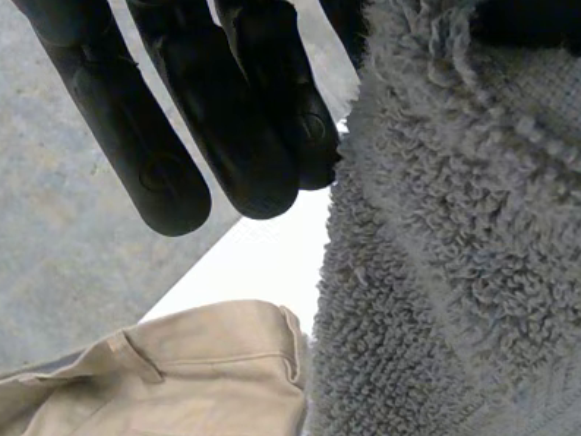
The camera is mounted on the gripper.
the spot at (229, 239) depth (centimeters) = 65.4
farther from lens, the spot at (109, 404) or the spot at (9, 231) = spot at (9, 231)
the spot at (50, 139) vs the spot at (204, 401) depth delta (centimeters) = 23.2
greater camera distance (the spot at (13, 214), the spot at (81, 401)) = spot at (13, 214)
